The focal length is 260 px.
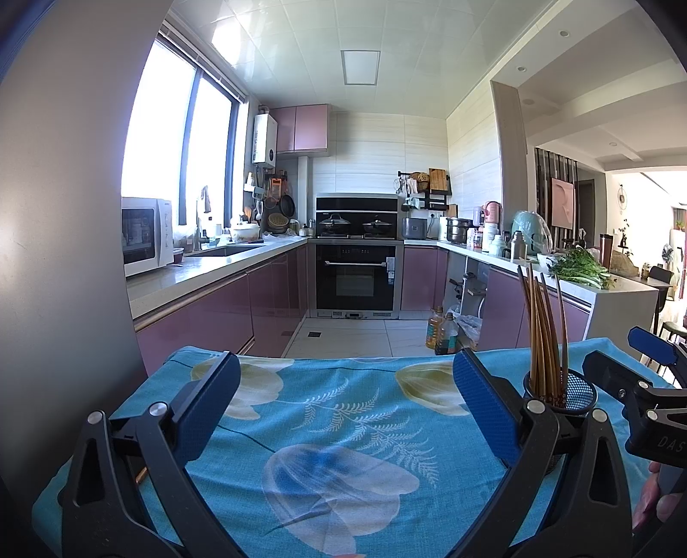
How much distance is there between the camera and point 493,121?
5.135 ft

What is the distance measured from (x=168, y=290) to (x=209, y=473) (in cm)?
52.5

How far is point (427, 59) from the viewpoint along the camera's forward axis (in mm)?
1440

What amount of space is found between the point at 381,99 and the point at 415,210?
1.277 meters

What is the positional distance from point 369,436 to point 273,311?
134.3 centimetres

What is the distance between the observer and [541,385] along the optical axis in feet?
0.646

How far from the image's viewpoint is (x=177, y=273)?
737 mm

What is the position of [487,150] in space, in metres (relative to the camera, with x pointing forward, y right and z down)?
(1.763, 1.149, -1.043)

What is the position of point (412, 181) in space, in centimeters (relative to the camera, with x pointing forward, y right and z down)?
(270.5, 72.4, -104.7)

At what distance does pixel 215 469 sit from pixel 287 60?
232.5 cm

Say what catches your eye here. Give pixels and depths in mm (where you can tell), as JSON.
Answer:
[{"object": "sink", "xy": [226, 250]}, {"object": "mesh holder", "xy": [571, 393]}, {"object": "built-in oven", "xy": [355, 279], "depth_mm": 2486}]

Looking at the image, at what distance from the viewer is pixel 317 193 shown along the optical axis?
285.9cm

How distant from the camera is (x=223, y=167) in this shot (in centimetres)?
204.6

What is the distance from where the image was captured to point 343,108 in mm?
2532

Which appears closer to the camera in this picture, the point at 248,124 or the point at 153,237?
the point at 153,237

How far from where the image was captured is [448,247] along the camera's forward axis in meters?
2.001

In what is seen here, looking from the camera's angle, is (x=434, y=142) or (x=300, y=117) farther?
(x=434, y=142)

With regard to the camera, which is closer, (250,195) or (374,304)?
(250,195)
